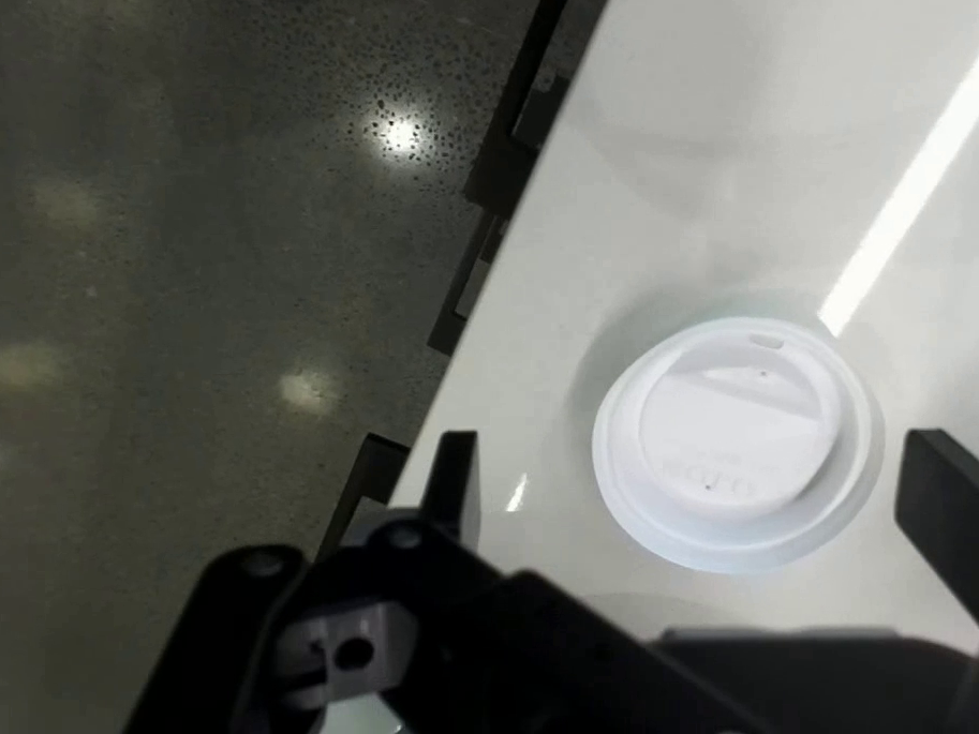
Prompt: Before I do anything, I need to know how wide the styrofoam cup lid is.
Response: 9.3 centimetres

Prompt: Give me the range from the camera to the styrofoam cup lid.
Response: 27.0 centimetres

